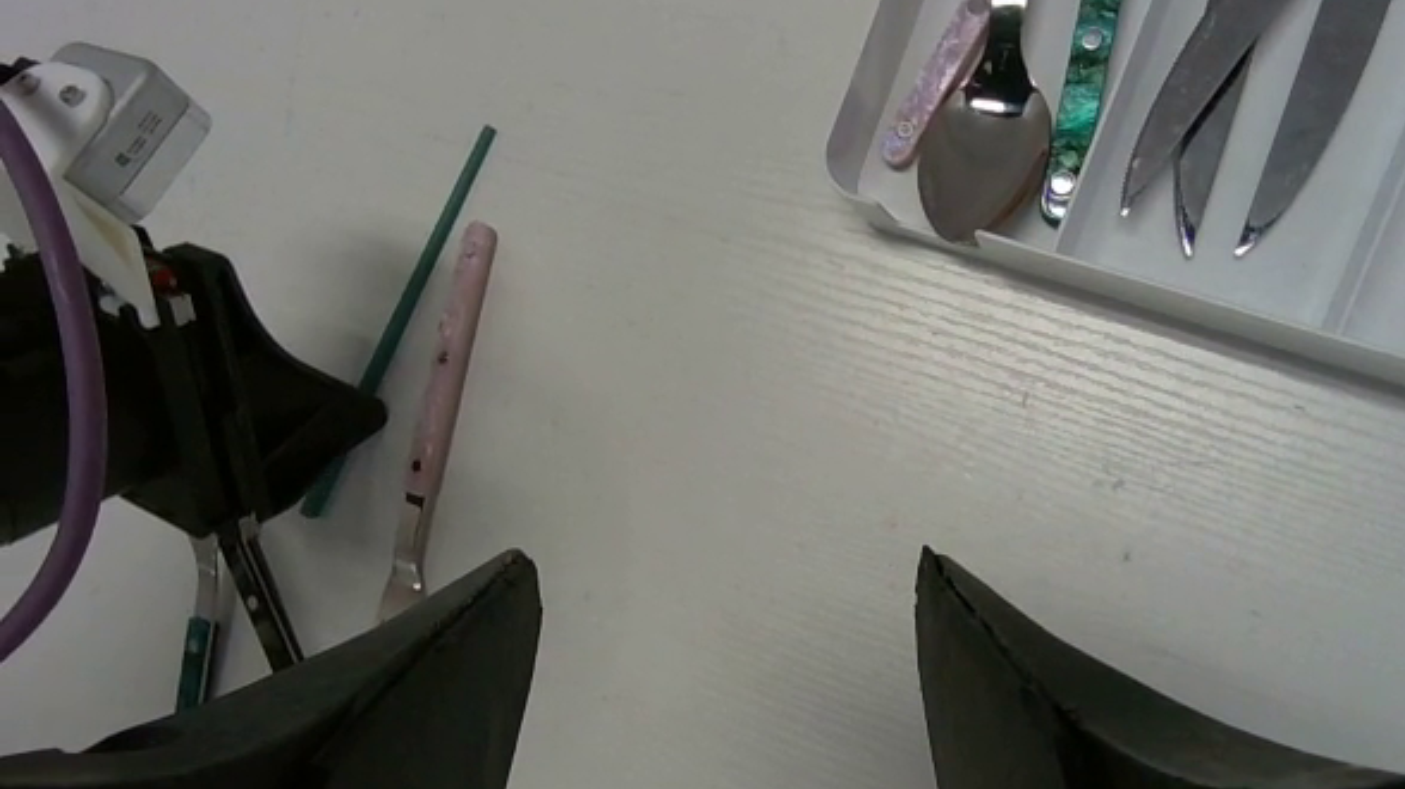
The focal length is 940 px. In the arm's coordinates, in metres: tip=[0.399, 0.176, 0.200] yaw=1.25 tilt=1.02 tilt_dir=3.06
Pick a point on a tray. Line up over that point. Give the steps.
Tray: pixel (1394, 266)
Spot straight below the gripper: (938, 562)
Offset right in the image ≈ 0.136 m
Offset up in the image ≈ 0.088 m
Image right, in the arm's axes = (cos(yaw), sin(yaw)) = (cos(1.25), sin(1.25)) = (0.315, 0.949)
Image up, in the arm's axes = (-sin(yaw), cos(yaw)) = (-0.949, 0.315)
Move = offset right × image right + offset up × image up = 0.136 × (0.315, 0.949) + 0.088 × (-0.949, 0.315) = (-0.041, 0.157) m
Target = tip + move = (0.399, 0.176) + (-0.041, 0.157) = (0.358, 0.333) m
Distance to move = √((-0.041)² + 0.157²) = 0.162 m
Lined up already (within 0.02 m)? 0.162 ≥ 0.02, so no
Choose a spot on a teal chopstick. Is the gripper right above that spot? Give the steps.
Teal chopstick: pixel (448, 216)
Spot straight below the gripper: (938, 562)
Offset right in the image ≈ -0.207 m
Offset up in the image ≈ 0.144 m
Image right, in the arm's axes = (cos(yaw), sin(yaw)) = (cos(1.25), sin(1.25)) = (0.315, 0.949)
Image up, in the arm's axes = (-sin(yaw), cos(yaw)) = (-0.949, 0.315)
Move = offset right × image right + offset up × image up = -0.207 × (0.315, 0.949) + 0.144 × (-0.949, 0.315) = (-0.202, -0.151) m
Target = tip + move = (0.399, 0.176) + (-0.202, -0.151) = (0.197, 0.025) m
Distance to move = √((-0.202)² + (-0.151)²) = 0.252 m
Lined up (within 0.02 m)? 0.252 ≥ 0.02, so no
